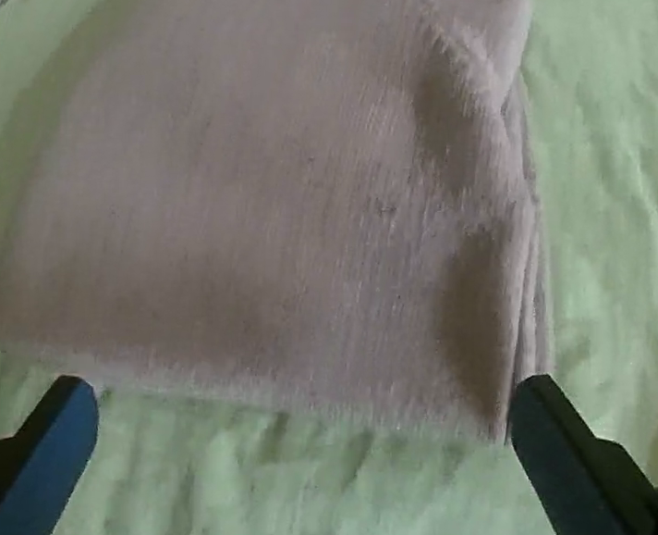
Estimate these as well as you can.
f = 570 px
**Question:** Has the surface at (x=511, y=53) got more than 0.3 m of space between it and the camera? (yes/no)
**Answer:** No.

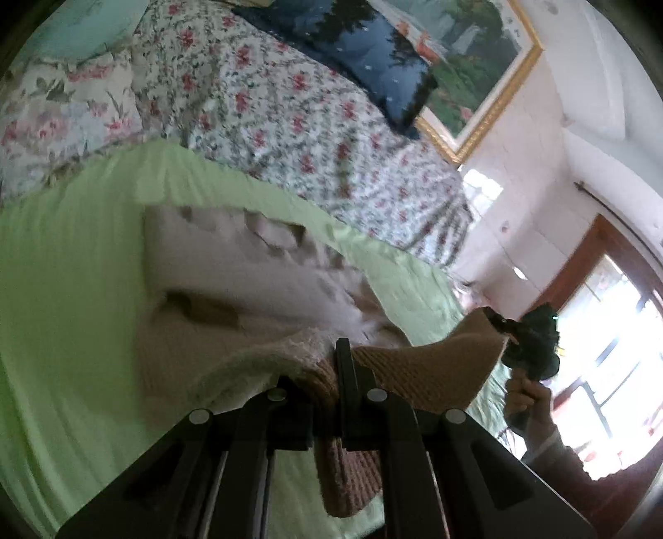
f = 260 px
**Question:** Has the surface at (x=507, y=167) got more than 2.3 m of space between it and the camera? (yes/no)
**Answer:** No.

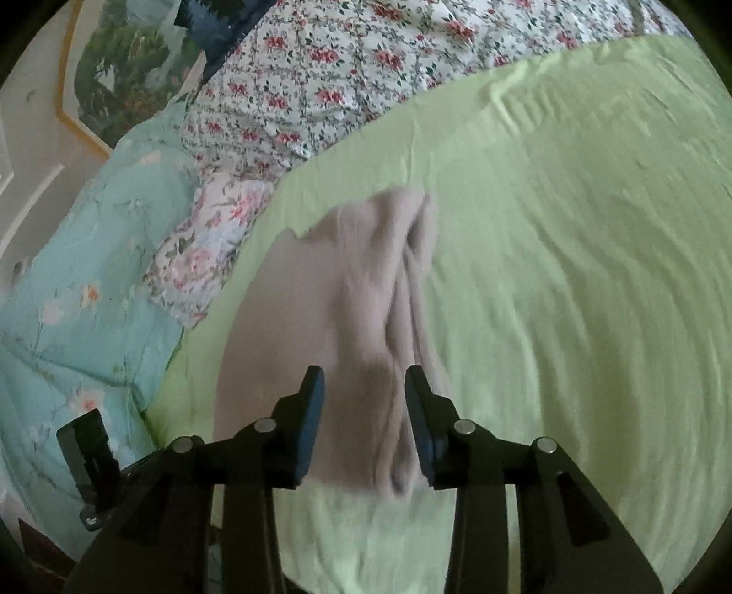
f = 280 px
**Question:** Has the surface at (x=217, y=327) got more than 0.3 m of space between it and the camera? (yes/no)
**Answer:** Yes.

